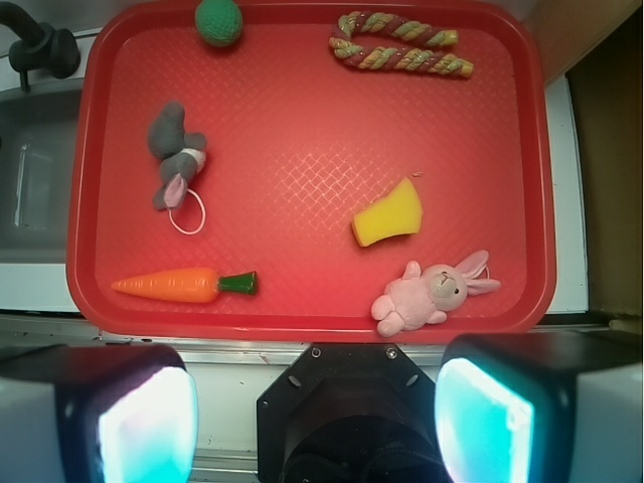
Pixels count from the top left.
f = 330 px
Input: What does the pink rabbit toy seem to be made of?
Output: It seems to be made of soft, plush fabric.
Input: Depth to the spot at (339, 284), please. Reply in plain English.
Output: The camera depth at the spot at (339, 284) is 27.7 cm.
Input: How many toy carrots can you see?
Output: Just one.
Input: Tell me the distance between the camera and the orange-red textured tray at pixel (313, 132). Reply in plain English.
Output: The range from the camera to the orange-red textured tray at pixel (313, 132) is 28.7 cm.
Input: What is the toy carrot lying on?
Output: The toy carrot is lying on the red tray.
